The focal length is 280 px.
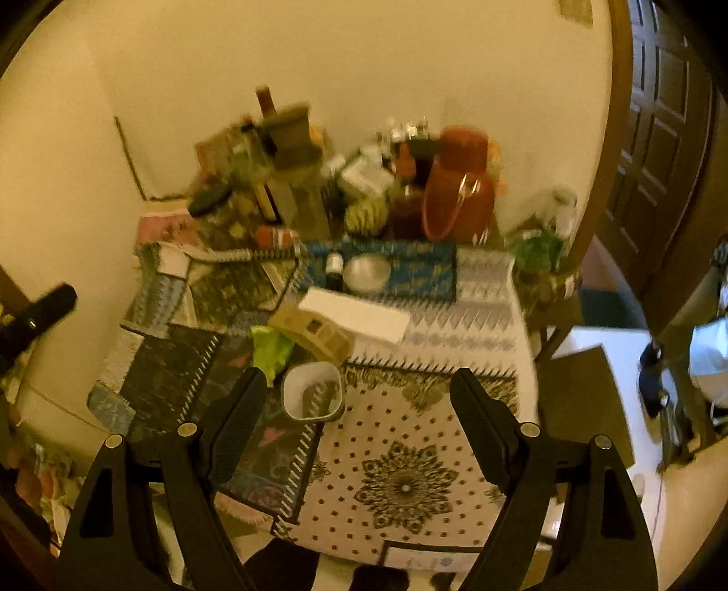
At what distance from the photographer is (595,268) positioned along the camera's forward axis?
3.827 feet

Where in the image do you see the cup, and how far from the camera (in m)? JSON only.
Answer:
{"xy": [312, 390], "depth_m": 0.331}

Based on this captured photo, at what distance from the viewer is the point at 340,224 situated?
1.733 ft

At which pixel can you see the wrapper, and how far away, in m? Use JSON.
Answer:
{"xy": [271, 348], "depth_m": 0.357}

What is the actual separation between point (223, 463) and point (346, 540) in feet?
0.808

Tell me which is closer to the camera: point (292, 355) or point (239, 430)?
point (239, 430)

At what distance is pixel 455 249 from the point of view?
1.223ft

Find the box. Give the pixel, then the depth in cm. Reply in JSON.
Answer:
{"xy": [359, 315], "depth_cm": 37.1}

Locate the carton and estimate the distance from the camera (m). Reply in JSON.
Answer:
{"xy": [314, 331], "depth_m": 0.338}

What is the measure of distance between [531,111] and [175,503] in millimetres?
761

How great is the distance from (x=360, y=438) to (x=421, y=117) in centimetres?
64.5

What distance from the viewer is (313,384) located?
1.100ft

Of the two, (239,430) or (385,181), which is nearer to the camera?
(239,430)

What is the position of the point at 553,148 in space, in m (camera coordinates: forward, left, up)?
(0.482, -0.485, 0.372)

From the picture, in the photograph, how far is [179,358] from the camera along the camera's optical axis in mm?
398

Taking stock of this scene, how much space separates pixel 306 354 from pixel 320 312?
6.1 centimetres

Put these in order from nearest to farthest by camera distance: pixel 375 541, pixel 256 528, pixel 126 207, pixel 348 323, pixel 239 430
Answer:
1. pixel 239 430
2. pixel 375 541
3. pixel 256 528
4. pixel 348 323
5. pixel 126 207

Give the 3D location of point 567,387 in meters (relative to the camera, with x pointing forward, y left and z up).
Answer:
(0.495, -0.495, -0.202)

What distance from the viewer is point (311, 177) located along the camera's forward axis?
416 mm

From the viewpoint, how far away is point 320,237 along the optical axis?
49.7 cm

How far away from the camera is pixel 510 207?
65.8 cm
